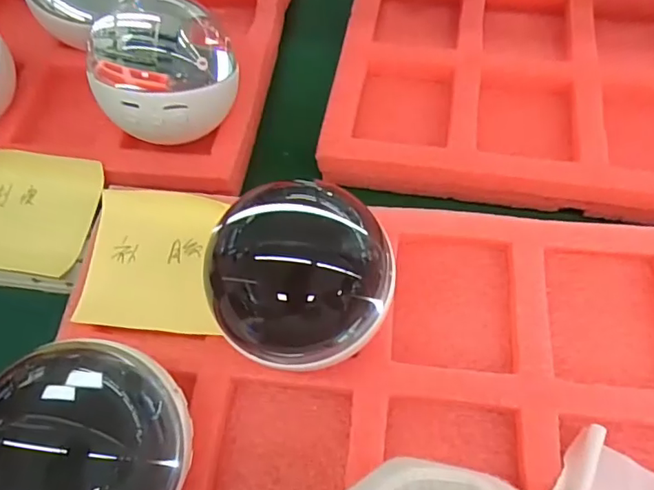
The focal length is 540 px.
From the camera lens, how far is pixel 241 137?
1.021 ft

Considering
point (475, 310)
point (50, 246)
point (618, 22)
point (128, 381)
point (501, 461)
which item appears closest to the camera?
point (128, 381)

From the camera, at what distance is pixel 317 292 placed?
208 millimetres

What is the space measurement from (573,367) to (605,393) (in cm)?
1.7

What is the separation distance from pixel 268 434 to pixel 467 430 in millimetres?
85

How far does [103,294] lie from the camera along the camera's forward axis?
0.840 feet

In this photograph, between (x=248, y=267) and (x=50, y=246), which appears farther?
(x=50, y=246)

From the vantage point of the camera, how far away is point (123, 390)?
0.19 metres

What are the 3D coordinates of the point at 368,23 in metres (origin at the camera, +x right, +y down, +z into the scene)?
(0.027, -0.146, 0.358)

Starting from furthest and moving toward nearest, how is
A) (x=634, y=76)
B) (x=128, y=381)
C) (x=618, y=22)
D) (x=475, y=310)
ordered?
(x=618, y=22)
(x=634, y=76)
(x=475, y=310)
(x=128, y=381)

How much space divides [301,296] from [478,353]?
0.10 meters

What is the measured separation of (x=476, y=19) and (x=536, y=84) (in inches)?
2.58

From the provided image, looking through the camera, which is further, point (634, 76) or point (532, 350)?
point (634, 76)

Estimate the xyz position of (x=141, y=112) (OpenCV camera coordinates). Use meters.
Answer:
(-0.093, -0.066, 0.271)

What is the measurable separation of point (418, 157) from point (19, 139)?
0.23m

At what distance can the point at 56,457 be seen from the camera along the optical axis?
17.8 cm

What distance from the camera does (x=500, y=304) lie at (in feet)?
0.85

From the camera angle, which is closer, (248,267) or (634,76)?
(248,267)

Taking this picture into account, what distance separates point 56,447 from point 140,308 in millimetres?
84

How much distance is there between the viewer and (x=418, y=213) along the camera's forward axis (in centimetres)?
26.9

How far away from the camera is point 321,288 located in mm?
208

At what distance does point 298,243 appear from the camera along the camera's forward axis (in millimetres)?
208

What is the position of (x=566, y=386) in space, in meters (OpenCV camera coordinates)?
(0.102, 0.060, 0.231)
